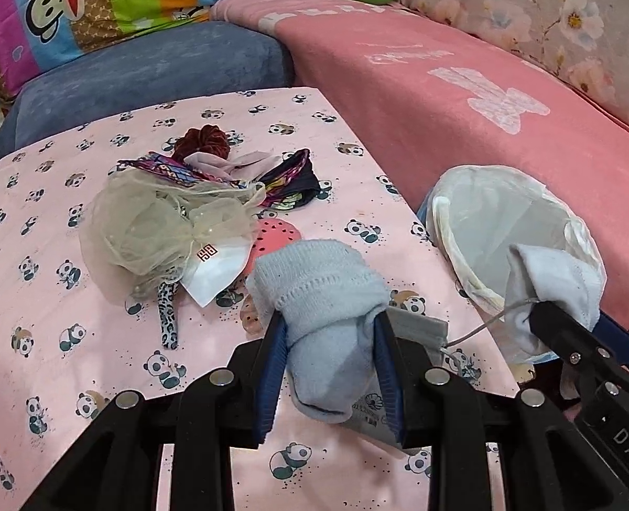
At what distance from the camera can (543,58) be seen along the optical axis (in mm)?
707

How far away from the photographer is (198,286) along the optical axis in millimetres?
245

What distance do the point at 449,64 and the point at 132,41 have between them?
2.987 feet

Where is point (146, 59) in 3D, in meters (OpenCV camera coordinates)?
(-0.431, -0.480, 0.620)

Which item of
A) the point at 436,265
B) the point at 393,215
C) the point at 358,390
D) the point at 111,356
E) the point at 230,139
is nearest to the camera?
the point at 358,390

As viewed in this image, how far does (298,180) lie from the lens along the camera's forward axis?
321mm

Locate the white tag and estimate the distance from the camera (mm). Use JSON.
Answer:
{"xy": [214, 271], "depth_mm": 249}

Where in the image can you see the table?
(39, 311)

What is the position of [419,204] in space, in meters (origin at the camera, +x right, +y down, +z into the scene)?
(0.198, -0.095, 0.584)

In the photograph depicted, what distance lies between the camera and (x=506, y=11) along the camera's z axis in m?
0.694

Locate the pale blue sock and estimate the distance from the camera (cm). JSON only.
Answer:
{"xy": [321, 311], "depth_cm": 10.7}

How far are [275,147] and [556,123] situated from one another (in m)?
0.576

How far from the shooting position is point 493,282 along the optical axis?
50.4 centimetres

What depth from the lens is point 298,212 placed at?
0.339 metres

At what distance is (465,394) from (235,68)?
31.96 inches

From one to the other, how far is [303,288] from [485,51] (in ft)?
3.345

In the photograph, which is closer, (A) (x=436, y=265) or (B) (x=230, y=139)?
(A) (x=436, y=265)

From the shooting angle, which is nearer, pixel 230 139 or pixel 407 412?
pixel 407 412

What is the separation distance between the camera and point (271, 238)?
270 mm

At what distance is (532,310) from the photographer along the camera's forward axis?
0.134 m
